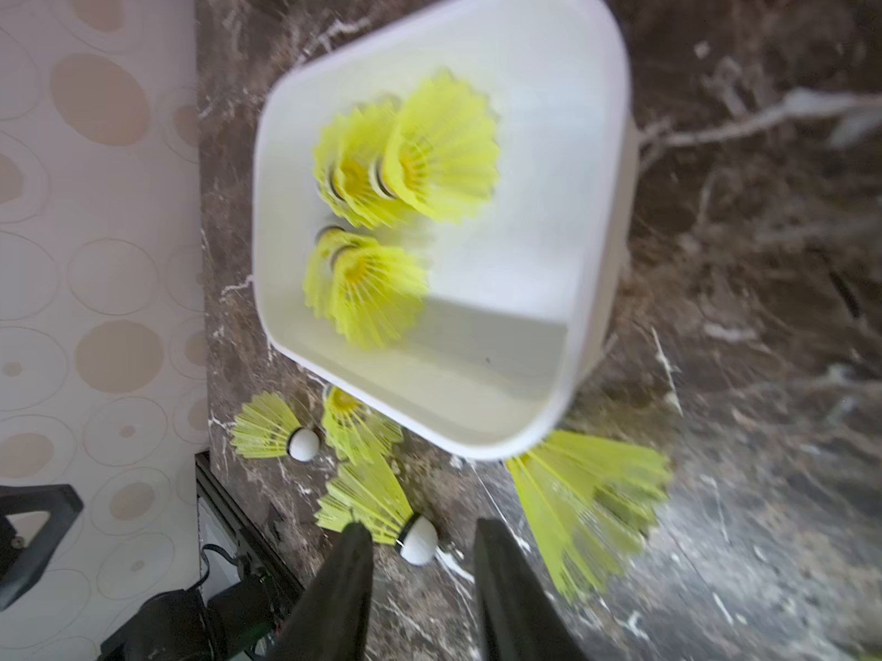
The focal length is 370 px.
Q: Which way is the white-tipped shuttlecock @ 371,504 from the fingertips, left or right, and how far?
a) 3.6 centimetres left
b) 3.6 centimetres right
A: a
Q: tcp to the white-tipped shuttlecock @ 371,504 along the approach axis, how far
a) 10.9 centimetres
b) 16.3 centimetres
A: a
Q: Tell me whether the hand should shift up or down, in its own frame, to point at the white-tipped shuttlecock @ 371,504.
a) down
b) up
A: a
